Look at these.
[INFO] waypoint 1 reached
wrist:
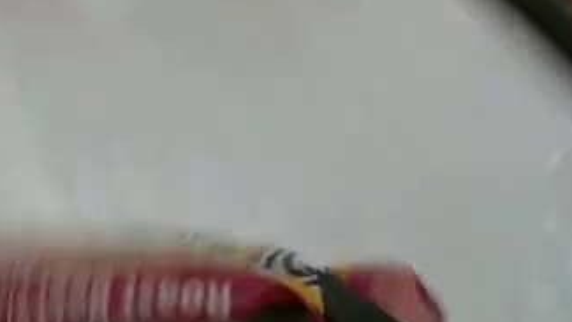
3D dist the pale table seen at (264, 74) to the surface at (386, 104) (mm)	64
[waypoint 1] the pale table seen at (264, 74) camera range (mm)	287
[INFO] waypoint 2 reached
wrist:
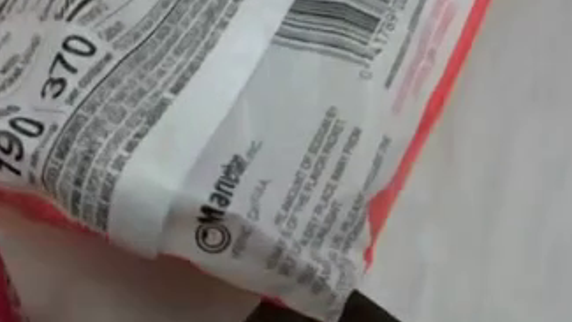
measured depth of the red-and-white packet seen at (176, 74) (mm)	92
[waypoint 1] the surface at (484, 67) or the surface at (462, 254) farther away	surface at (484, 67)
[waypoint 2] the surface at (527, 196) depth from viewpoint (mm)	148
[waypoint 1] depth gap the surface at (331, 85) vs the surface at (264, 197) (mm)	40
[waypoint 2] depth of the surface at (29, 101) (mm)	84
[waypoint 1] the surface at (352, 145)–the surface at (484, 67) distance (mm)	100
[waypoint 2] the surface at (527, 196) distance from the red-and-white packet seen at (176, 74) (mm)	99
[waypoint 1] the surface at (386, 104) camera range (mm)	296
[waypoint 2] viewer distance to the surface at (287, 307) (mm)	87
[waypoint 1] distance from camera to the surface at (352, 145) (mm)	279
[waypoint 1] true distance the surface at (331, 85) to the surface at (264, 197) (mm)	75
